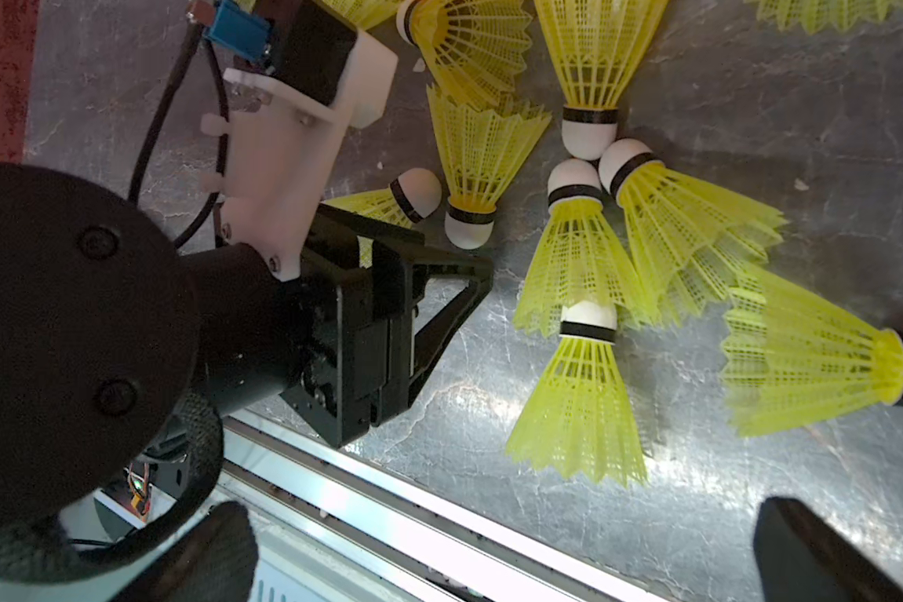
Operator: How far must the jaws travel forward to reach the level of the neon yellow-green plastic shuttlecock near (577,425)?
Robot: 4.2 in
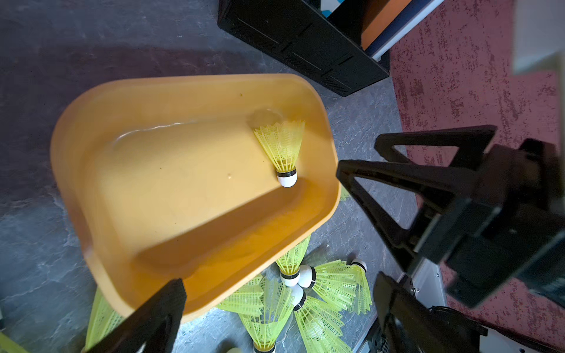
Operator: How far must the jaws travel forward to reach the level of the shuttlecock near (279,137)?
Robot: 6.3 in
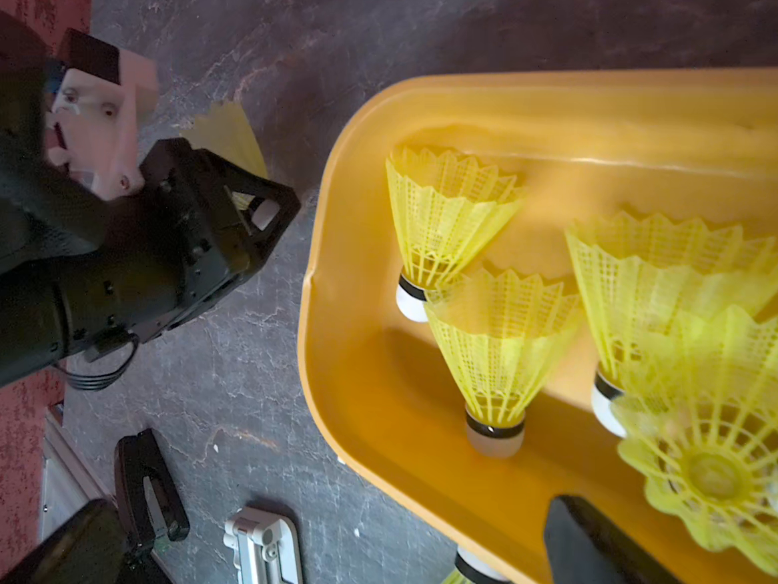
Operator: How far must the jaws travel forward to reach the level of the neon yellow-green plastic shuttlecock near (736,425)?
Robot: 2.0 in
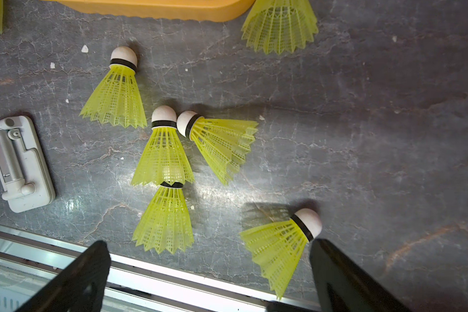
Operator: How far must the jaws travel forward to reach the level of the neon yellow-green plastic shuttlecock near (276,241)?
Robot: 2.9 in
